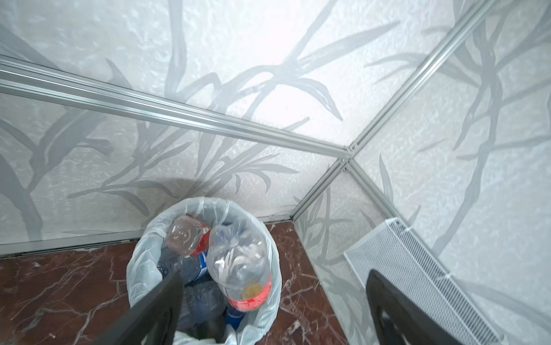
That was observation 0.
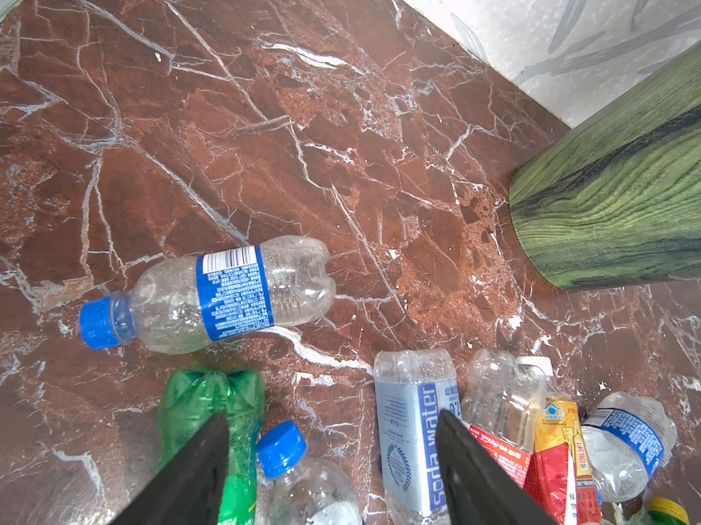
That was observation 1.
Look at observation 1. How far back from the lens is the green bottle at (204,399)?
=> Around 0.164 m.
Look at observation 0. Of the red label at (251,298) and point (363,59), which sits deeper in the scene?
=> Probably point (363,59).
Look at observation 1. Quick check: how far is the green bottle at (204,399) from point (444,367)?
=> Somewhere around 0.173 m.
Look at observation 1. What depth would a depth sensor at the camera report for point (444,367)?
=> Estimated at 0.237 m.
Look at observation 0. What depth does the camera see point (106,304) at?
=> Approximately 0.420 m.
